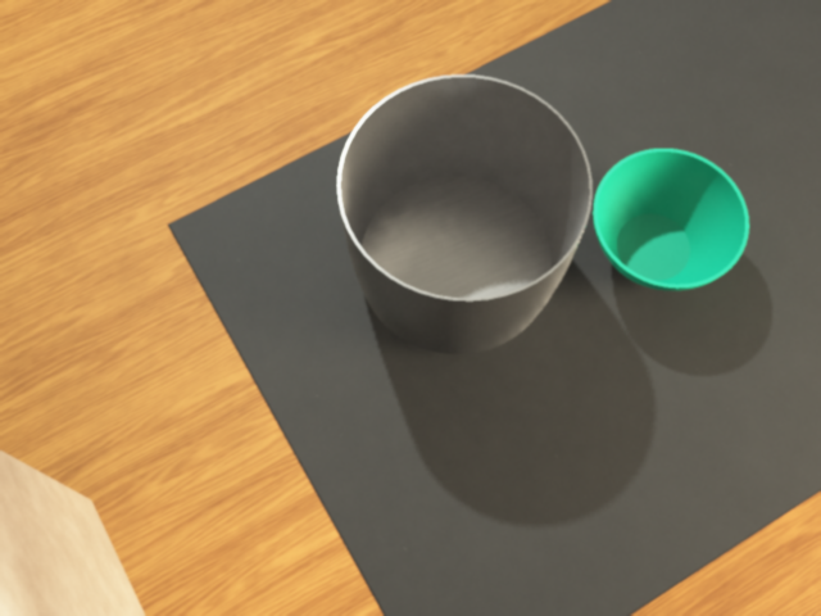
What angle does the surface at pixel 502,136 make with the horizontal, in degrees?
87
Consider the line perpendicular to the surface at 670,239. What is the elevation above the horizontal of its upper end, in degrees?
90
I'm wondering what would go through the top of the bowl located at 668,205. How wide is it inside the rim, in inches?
5
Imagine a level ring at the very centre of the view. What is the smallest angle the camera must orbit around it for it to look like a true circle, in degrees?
21
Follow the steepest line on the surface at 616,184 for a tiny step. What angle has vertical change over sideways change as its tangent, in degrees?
69
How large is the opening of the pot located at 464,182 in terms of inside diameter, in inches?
8
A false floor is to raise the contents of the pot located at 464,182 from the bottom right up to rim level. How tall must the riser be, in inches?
6
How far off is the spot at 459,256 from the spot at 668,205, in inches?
8
